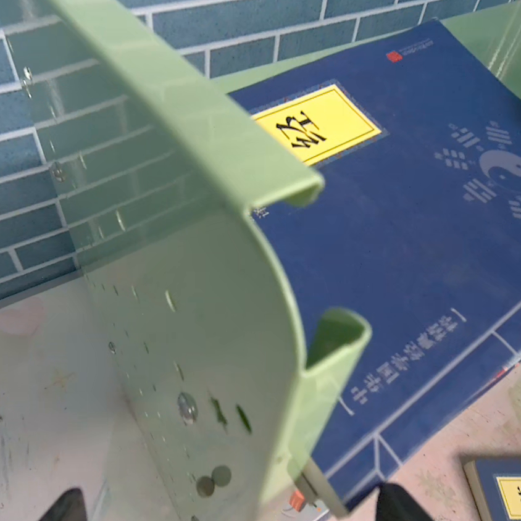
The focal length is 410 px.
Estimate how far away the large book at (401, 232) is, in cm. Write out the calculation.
Physical span ≈ 13.1 cm
Edge pixels: (266, 80), (517, 362)
Apparent span = sqrt((517 - 266)^2 + (362 - 80)^2) = 378 px
Distance from the camera = focal length * physical span / apparent span = 410 * 13.1 / 378 = 14.2 cm
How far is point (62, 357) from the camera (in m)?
0.438
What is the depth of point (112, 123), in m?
0.084
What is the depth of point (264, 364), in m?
0.061
